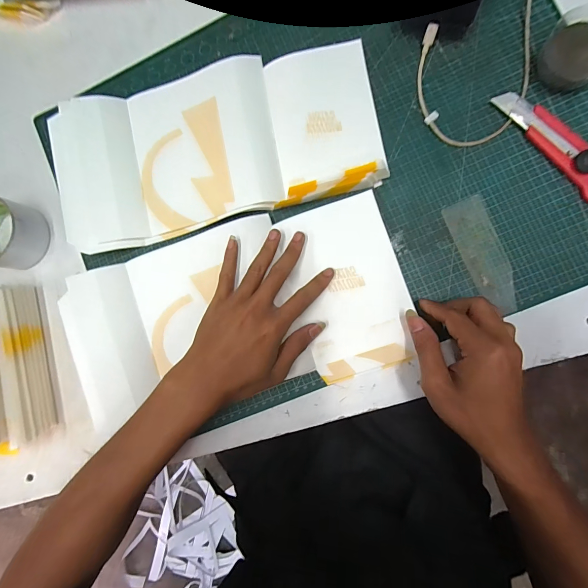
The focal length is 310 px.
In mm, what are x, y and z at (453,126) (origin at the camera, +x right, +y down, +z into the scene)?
(172, -181, 331)

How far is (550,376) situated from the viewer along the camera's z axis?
35.85 inches

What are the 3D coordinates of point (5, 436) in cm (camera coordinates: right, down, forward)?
(-31.6, 15.6, 33.6)

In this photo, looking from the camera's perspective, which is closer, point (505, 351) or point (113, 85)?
point (505, 351)

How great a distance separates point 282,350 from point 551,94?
38.3cm

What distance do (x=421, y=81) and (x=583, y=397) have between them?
3.481 ft

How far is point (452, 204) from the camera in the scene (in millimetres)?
326

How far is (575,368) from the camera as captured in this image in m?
0.91

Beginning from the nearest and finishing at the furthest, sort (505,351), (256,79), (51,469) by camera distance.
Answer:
(505,351), (256,79), (51,469)

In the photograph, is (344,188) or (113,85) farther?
(113,85)

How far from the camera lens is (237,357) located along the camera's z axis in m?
0.27

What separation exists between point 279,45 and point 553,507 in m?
0.52

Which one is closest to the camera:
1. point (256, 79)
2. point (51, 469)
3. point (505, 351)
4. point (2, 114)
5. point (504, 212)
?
point (505, 351)

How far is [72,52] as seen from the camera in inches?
16.09

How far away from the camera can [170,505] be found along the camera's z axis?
41.05 inches

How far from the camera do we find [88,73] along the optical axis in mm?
399

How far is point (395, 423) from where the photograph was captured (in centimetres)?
40.1

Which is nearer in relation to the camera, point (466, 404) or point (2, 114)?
point (466, 404)

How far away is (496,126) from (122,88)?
0.44 m

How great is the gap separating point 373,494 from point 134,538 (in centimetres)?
112.8

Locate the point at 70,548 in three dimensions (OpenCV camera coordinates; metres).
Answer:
(-0.181, 0.205, 0.248)

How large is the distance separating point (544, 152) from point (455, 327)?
8.45 inches

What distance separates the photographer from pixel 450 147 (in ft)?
1.08
